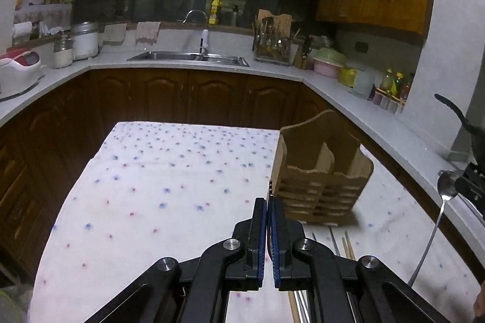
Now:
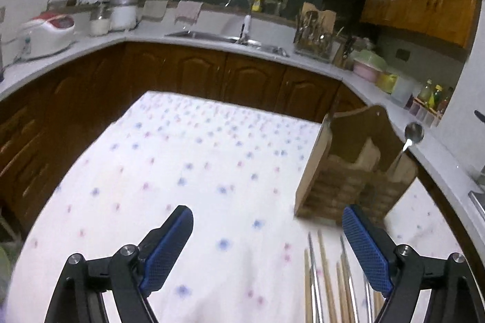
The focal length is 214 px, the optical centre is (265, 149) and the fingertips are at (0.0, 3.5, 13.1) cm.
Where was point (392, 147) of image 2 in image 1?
[348, 147]
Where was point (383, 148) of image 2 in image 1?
[339, 150]
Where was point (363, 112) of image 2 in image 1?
[314, 120]
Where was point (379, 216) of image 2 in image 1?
[347, 209]
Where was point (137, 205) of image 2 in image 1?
[128, 233]
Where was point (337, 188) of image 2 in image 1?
[302, 191]
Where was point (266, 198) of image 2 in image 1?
[241, 209]
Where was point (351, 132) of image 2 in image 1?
[306, 141]
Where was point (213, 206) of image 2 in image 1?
[193, 224]
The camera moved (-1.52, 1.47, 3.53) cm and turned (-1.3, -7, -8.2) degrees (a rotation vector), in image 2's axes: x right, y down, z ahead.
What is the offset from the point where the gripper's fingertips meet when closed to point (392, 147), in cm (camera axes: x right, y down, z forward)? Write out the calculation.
In image 1: (348, 147)
Lens distortion: too large to triangulate
Depth ≈ 28.8 cm
Right of the camera ≈ 19.5 cm
Down from the camera ≈ -0.3 cm
Offset = (right, down, depth) − fingertips = (19.5, -0.3, 28.8) − (0.0, 3.5, 13.1) = (19.5, -3.8, 15.7) cm
Between the fingers? no
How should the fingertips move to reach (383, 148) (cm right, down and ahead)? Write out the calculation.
In image 1: (339, 150)
Lens distortion: too large to triangulate
Depth ≈ 29.2 cm
Right of the camera ≈ 18.2 cm
Down from the camera ≈ -0.1 cm
Offset = (right, down, depth) − fingertips = (18.2, -0.1, 29.2) − (0.0, 3.5, 13.1) = (18.2, -3.6, 16.1) cm
Between the fingers? no
